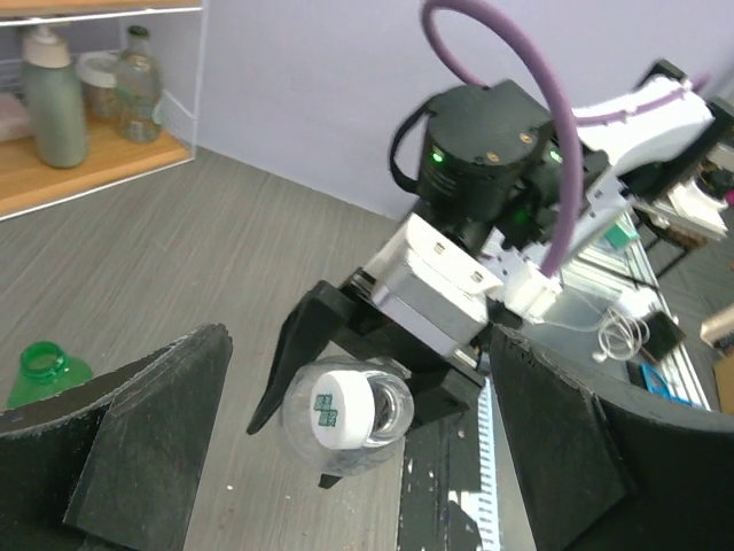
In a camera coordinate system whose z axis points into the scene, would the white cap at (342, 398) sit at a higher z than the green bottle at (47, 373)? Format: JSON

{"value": "no"}

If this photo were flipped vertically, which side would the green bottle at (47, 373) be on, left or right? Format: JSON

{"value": "left"}

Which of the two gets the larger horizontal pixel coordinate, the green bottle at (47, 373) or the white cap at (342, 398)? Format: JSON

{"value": "the white cap"}

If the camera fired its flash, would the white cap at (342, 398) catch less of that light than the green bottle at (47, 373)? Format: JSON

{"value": "no"}

